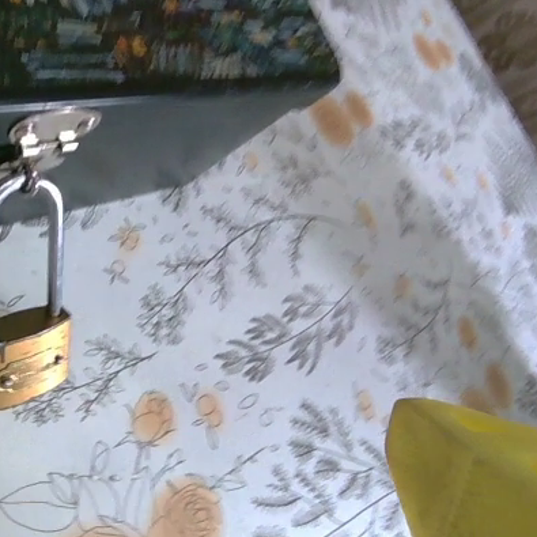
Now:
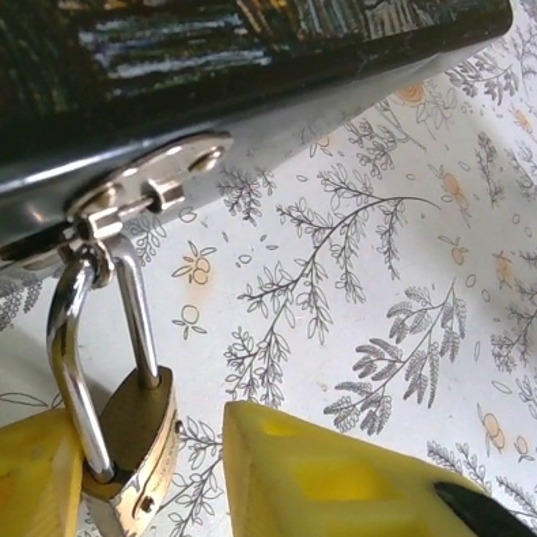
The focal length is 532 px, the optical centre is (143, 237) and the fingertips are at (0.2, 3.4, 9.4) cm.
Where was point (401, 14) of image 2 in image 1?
[231, 67]
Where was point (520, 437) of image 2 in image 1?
[387, 415]
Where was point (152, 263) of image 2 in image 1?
[94, 228]
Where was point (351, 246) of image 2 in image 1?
[260, 245]
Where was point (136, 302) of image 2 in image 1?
[56, 230]
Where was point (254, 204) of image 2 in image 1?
[182, 201]
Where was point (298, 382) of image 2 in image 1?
[197, 331]
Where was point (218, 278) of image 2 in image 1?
[144, 247]
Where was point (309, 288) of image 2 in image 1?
[218, 269]
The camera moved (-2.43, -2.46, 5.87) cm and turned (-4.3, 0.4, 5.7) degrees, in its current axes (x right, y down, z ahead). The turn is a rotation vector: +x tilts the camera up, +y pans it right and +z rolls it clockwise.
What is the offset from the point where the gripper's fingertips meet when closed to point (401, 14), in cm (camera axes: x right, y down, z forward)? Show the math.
Same point in image 1: (231, 67)
Lens distortion: small
Without the rotation = (231, 67) rotated by (4.3, -0.4, -5.7) degrees = (210, 14)
Shift in x = 210 − 401 = -191 px
Pixels from centre = 210 − 143 = 67 px
Depth = (focal length × move right − pixels from centre × move ahead) ÷ shift = (532 × (-2.43) − 67 × 5.87) ÷ (-191) = (-1292.76 − 393.29) ÷ (-191) = -1686.05 ÷ (-191) = 8.8 cm
Right of the camera = (x − centre x) × depth ÷ focal length = (401 − 143) × 8.8 ÷ 532 = 4.3 cm
Down from the camera = (y − centre y) × depth ÷ focal length = (14 − 237) × 8.8 ÷ 532 = -3.7 cm
From the fingertips = (right, down, depth) − fingertips = (4.3, -3.7, 8.8) − (0.2, 3.4, 9.4) = (4.1, -7.1, -0.6) cm
Between the fingers? no
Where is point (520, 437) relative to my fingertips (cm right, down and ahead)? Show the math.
Same point in image 1: (387, 415)
Lens distortion: small
Without the rotation = (387, 415) rotated by (4.3, -0.4, -5.7) degrees = (392, 347)
Shift in x = 392 − 520 = -128 px
Pixels from centre = 392 − 143 = 249 px
Depth = (focal length × move right − pixels from centre × move ahead) ÷ shift = (532 × (-2.43) − 249 × 5.87) ÷ (-128) = (-1292.76 − 1461.63) ÷ (-128) = -2754.39 ÷ (-128) = 21.5 cm
Right of the camera ≈ 15.5 cm
Down from the camera ≈ 8.2 cm
From the fingertips = (right, down, depth) − fingertips = (15.5, 8.2, 21.5) − (0.2, 3.4, 9.4) = (15.3, 4.8, 12.1) cm
Between the fingers? no
